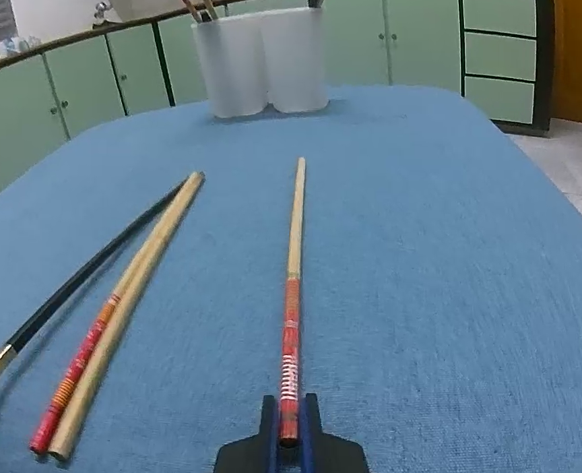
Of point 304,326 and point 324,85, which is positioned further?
point 324,85

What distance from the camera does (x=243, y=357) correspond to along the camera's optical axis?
0.505 ft

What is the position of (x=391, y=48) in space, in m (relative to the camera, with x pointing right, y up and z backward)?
(0.499, 0.967, -1.900)

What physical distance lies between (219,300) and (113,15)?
3.036 metres

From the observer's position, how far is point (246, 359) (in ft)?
0.502

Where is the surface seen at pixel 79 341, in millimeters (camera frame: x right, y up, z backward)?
(-100, -47, -173)

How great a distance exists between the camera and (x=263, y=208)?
0.855 feet

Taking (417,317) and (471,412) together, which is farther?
(417,317)

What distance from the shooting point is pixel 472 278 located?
0.178m

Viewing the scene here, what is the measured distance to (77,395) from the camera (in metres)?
0.139

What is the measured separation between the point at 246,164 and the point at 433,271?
0.195 metres

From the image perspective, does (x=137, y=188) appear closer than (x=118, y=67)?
Yes

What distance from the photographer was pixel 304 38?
1.388 feet

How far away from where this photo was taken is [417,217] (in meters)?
0.230

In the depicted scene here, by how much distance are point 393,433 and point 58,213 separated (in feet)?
1.051

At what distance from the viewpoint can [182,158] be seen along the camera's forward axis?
378mm

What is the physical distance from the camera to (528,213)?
0.224 m

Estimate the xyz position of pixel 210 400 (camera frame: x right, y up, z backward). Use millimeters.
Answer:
(-29, -58, -137)

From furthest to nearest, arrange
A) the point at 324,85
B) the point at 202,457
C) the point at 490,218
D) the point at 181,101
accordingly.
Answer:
the point at 181,101 > the point at 324,85 > the point at 490,218 > the point at 202,457

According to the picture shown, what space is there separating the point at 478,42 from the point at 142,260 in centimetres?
206.2

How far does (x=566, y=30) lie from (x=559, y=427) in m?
2.769

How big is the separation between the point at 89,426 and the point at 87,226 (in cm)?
18.7

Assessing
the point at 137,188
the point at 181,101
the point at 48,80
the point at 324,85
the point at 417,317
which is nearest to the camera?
the point at 417,317
